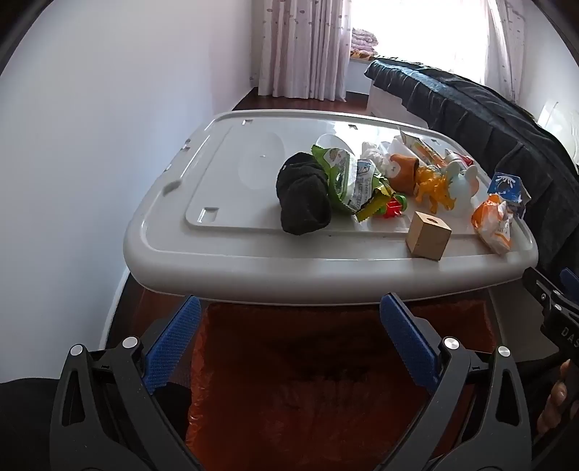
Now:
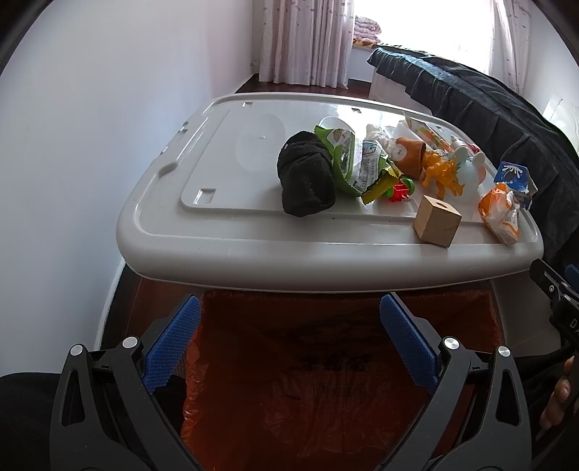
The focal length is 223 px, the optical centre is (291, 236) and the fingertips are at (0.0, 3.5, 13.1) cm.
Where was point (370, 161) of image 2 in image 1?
[363, 181]
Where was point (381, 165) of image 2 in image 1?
[375, 184]
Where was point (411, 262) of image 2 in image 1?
[405, 275]
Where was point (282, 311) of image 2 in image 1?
[283, 322]
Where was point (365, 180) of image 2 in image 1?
[359, 199]
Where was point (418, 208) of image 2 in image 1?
[410, 224]
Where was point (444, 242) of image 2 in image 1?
[435, 256]
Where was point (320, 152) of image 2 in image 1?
[317, 174]
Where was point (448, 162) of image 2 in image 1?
[440, 177]
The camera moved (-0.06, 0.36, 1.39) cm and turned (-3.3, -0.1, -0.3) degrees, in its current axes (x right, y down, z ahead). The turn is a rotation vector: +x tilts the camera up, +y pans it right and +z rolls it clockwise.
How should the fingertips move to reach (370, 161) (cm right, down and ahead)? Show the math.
Same point in image 1: (363, 181)
Lens distortion: small
With the camera's turn undone = (363, 181) rotated by (3.3, 0.1, 0.3) degrees = (365, 168)
Shift in y = 168 - 161 = 7 px, too small to triangulate
Depth ≈ 20.3 cm
Right of the camera ≈ 7.8 cm
Down from the camera ≈ -7.4 cm
Offset = (right, down, depth) - fingertips = (7.8, -7.4, 20.3) - (0.0, 3.5, 13.1) = (7.8, -10.9, 7.2) cm
Between the fingers? no
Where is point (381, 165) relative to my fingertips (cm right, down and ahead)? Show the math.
Same point in image 1: (375, 184)
Lens distortion: small
With the camera's turn undone = (375, 184) rotated by (3.3, 0.1, 0.3) degrees = (377, 171)
Shift in y = 171 - 165 = 6 px, too small to triangulate
Depth ≈ 19.4 cm
Right of the camera ≈ 8.7 cm
Down from the camera ≈ -6.8 cm
Offset = (right, down, depth) - fingertips = (8.7, -6.8, 19.4) - (0.0, 3.5, 13.1) = (8.7, -10.3, 6.3) cm
Between the fingers? no
